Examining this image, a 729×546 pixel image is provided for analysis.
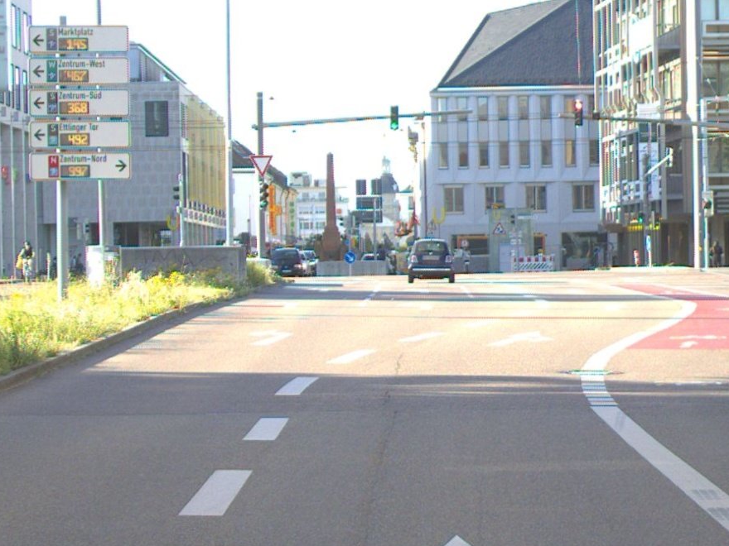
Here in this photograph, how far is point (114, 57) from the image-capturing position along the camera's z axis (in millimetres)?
51483

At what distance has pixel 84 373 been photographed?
31.3 meters

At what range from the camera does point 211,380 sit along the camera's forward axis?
98.5 feet

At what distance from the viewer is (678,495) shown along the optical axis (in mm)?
17460

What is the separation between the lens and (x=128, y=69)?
5155 centimetres

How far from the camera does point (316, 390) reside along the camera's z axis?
28412 mm

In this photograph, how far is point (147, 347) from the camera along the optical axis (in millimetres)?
37126

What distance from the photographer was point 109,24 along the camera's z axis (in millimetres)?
51502
